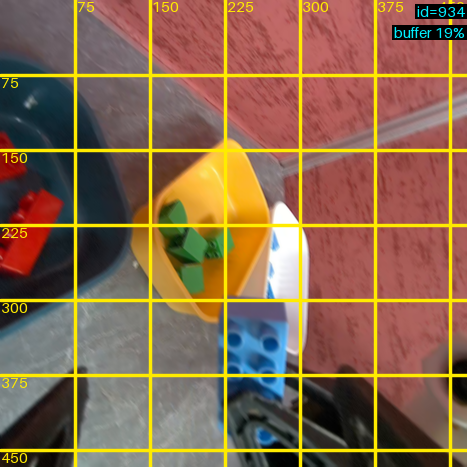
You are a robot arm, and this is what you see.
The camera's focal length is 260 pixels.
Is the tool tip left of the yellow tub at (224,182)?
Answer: Yes
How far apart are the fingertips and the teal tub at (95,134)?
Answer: 0.207m
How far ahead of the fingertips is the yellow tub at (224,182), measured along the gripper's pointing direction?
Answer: 0.385m
